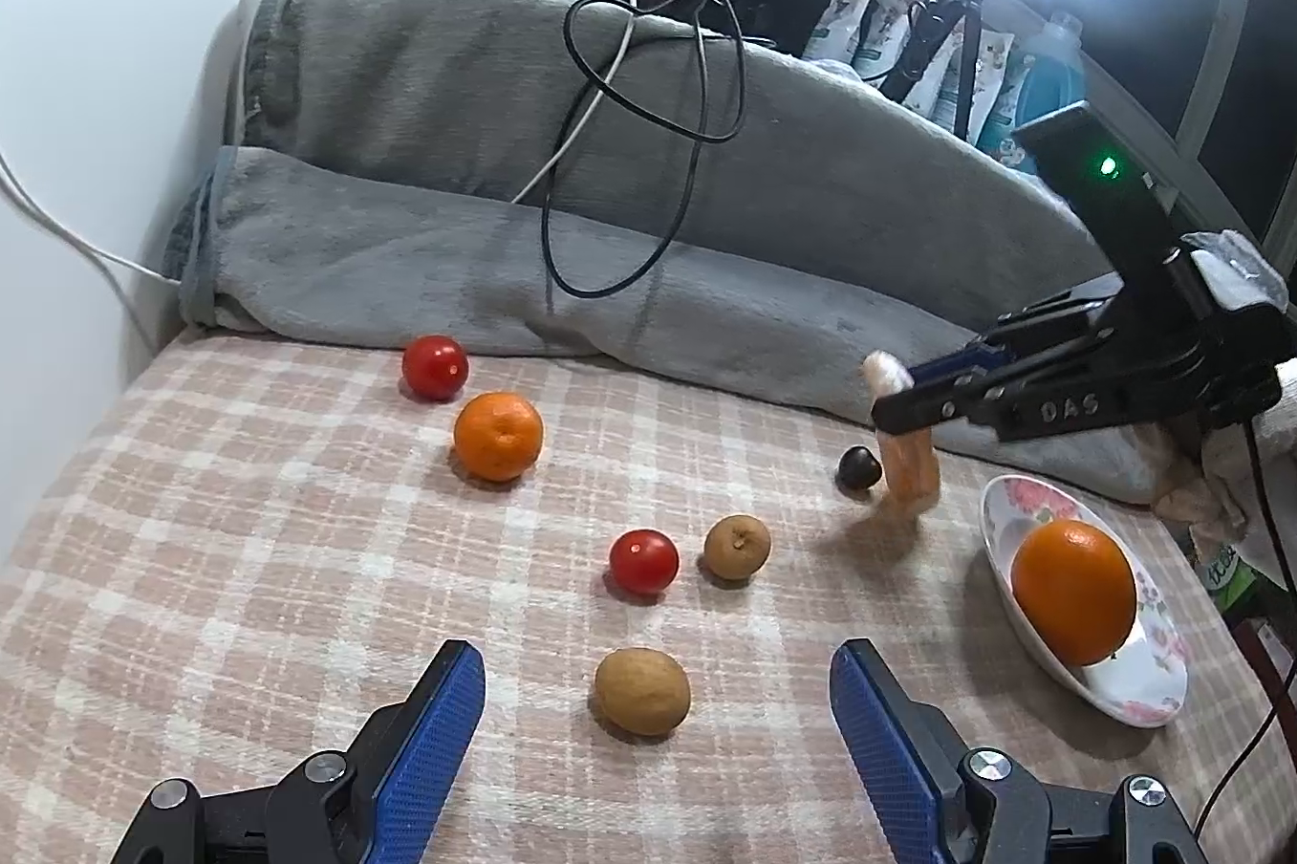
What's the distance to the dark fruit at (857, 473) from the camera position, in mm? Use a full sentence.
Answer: The dark fruit at (857, 473) appears at a camera distance of 302 mm.
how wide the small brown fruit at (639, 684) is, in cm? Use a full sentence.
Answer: Edge to edge, the small brown fruit at (639, 684) spans 2.8 cm.
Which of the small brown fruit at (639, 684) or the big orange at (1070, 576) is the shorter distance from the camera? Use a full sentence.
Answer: Looking at the small brown fruit at (639, 684) and the big orange at (1070, 576), what sits nearer the lens is the small brown fruit.
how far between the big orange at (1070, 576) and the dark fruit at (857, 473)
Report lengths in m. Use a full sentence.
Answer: The Euclidean distance from the big orange at (1070, 576) to the dark fruit at (857, 473) measures 0.126 m.
